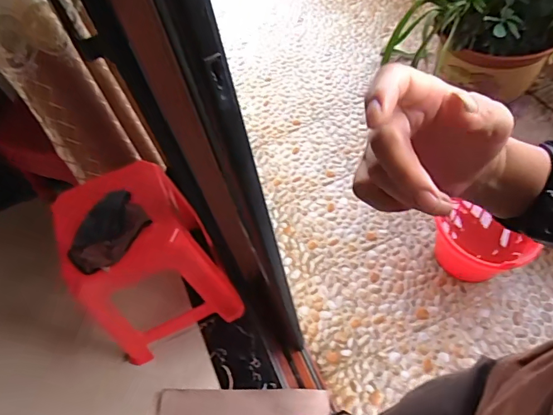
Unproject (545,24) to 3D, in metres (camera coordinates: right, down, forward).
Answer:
(0.894, -0.608, 1.464)

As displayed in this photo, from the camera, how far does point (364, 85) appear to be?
189.6 centimetres

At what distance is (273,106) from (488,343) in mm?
1243

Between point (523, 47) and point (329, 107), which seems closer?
point (523, 47)

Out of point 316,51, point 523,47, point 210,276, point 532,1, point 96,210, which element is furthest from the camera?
point 316,51

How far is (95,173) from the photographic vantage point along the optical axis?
54.09 inches

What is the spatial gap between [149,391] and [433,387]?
0.958 metres

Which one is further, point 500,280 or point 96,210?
point 500,280

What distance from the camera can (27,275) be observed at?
1794 mm

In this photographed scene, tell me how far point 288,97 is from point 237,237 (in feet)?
3.368

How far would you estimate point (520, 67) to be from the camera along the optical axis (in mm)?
1537

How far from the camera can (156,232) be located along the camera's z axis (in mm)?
1044

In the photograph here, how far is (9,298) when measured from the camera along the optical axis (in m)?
1.804

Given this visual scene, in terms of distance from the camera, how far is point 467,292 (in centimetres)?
137.2

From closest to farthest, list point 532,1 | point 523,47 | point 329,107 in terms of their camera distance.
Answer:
1. point 532,1
2. point 523,47
3. point 329,107

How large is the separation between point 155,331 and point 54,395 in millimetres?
410

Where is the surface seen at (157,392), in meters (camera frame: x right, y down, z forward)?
(-0.344, 0.535, 1.273)

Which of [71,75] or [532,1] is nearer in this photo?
[71,75]

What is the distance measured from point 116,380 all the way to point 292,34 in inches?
68.30

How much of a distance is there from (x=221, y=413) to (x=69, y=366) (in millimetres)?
510

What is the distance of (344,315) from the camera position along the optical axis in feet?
4.487

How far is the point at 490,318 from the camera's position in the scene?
4.309 ft

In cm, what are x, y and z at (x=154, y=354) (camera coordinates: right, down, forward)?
(-37.4, 45.1, 135.3)
